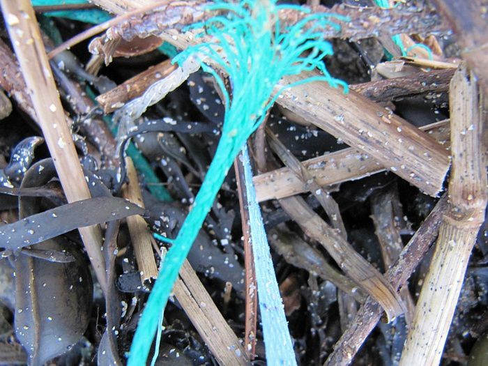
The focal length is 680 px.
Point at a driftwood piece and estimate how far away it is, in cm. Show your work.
Pixel: (360, 125)
Edge pixels: (167, 31), (445, 171)
Size in the image = √((445 - 167)² + (171 - 31)²) = 311 px
Actual size ≈ 7.7 cm
Depth = focal length · actual size / size in the image = 680 · 7.7 / 311 = 16.8 cm
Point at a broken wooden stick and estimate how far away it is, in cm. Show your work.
Pixel: (247, 263)
Edge pixels: (240, 154), (253, 359)
Size in the image = √((253 - 240)² + (359 - 154)²) = 205 px
Actual size ≈ 5.4 cm
Depth = focal length · actual size / size in the image = 680 · 5.4 / 205 = 17.9 cm
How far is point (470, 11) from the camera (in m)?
0.142
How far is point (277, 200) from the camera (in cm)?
19.1
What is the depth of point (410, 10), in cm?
14.9
